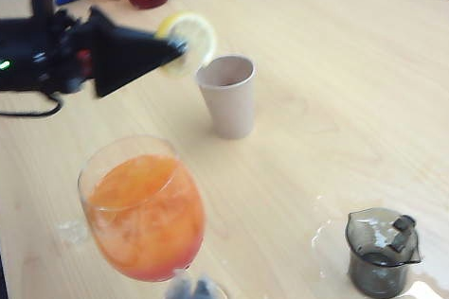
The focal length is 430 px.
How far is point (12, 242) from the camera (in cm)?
49.9
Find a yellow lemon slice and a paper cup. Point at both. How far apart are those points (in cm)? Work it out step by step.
Yellow lemon slice: pixel (191, 28), depth ≈ 37.6 cm
Paper cup: pixel (231, 94), depth ≈ 51.5 cm
Offset in the image plane ≈ 5.9 cm
Depth offset = 51.5 − 37.6 = 13.9 cm
Distance = √(offset in the image plane² + depth offset²) = √(5.9² + 13.9²) = 15.1 cm
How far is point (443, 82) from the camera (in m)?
0.60
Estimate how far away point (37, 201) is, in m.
0.54
